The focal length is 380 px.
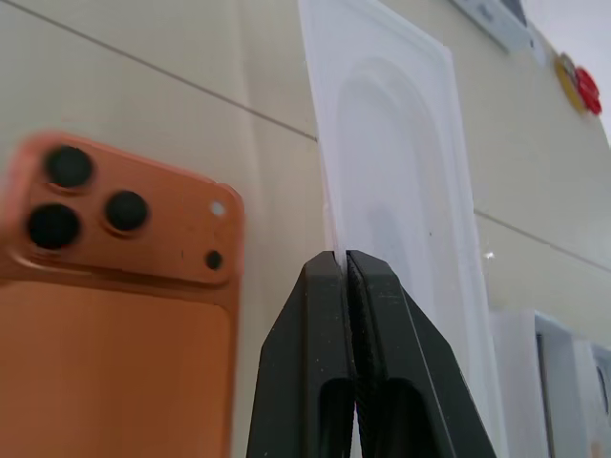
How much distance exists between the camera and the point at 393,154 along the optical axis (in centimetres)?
15.4

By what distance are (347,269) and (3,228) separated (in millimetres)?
99

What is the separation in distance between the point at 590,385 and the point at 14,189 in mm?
388

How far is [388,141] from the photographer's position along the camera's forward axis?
15.3 cm

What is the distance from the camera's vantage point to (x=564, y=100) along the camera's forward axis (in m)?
0.576

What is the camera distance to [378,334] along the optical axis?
0.063 m

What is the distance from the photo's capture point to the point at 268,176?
0.190 meters

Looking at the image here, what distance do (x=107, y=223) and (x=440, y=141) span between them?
143 mm

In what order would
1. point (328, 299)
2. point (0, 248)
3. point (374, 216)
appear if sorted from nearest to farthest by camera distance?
point (328, 299)
point (0, 248)
point (374, 216)

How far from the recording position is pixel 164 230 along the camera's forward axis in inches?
5.26

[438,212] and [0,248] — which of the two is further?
[438,212]

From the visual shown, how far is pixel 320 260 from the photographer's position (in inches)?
3.48

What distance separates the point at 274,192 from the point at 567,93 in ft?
2.057

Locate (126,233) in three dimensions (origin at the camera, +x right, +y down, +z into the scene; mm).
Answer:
(-60, 1, 126)

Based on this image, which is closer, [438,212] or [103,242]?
[103,242]

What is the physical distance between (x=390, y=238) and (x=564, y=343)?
0.245 m

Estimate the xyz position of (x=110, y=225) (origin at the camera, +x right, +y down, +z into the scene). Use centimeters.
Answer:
(-6.4, -0.2, 12.3)

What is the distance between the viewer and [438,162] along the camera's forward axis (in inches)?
6.75

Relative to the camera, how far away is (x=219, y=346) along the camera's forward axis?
138 mm

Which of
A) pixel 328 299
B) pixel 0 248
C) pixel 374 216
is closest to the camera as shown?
pixel 328 299

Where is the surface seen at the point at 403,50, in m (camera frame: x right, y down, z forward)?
(0.042, -0.078, 0.161)

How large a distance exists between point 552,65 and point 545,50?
28 millimetres
